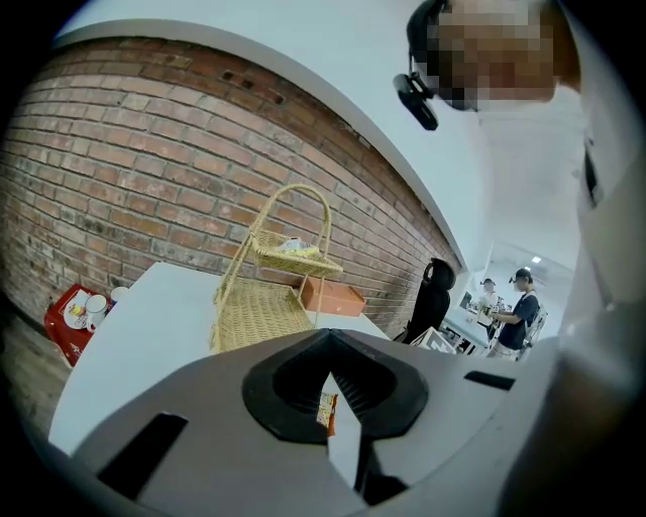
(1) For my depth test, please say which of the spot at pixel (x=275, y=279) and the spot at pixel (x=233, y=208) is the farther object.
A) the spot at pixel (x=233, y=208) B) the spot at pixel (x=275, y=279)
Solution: B
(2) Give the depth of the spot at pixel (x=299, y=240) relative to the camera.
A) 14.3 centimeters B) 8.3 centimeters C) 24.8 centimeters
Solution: C
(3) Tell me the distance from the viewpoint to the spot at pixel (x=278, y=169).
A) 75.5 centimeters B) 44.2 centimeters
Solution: B
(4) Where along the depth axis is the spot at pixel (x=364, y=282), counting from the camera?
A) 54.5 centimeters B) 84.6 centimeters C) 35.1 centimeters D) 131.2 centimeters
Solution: B
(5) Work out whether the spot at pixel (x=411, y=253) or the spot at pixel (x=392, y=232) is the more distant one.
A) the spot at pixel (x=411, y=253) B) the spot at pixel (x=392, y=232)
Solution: A
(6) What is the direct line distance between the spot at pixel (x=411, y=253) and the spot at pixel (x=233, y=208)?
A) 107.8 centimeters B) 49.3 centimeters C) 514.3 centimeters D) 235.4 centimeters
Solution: A
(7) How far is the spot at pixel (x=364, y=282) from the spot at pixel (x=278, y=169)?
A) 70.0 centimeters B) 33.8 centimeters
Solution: A
